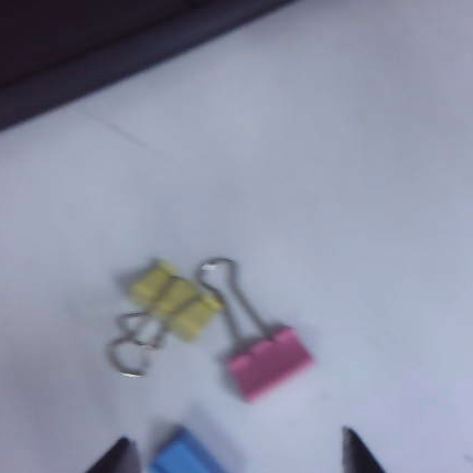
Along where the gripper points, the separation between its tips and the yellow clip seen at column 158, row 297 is 66 mm.
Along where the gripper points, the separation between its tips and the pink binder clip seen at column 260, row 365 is 59 mm.
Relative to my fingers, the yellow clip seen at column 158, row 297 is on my left.
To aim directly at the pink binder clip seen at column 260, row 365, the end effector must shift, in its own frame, down.
